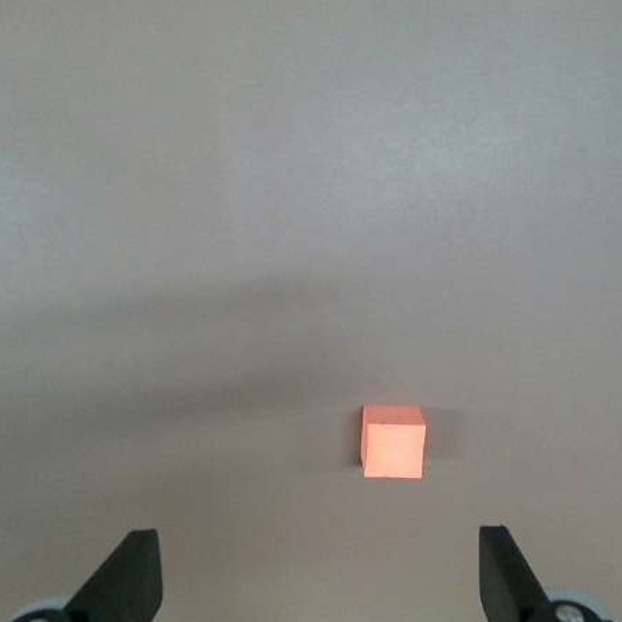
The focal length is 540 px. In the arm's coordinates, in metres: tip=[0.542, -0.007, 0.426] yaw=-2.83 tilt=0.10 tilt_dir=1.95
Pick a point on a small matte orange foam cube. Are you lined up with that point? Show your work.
Small matte orange foam cube: at (391, 427)
Spot straight below the gripper: (339, 307)
Offset right in the image ≈ 0.051 m
Offset up in the image ≈ -0.115 m
Image right, in the arm's axes = (cos(yaw), sin(yaw)) = (cos(-2.83), sin(-2.83)) = (-0.952, -0.307)
Image up, in the arm's axes = (-sin(yaw), cos(yaw)) = (0.307, -0.952)
Move = offset right × image right + offset up × image up = 0.051 × (-0.952, -0.307) + (-0.115) × (0.307, -0.952) = (-0.084, 0.094) m
Goal = tip + move = (0.542, -0.007) + (-0.084, 0.094) = (0.458, 0.087) m
Length of the move = √((-0.084)² + 0.094²) = 0.126 m
Lined up (within 0.02 m)? 0.126 ≥ 0.02, so no
